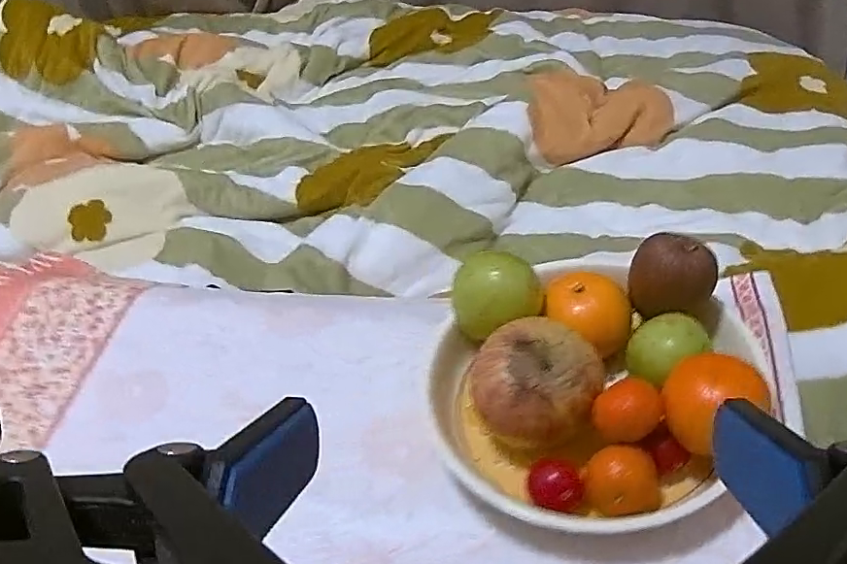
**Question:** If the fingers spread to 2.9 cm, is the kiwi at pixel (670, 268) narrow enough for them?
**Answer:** no

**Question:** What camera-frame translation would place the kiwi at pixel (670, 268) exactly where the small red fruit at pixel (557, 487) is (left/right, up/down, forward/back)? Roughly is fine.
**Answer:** left: 7 cm, down: 11 cm, back: 7 cm

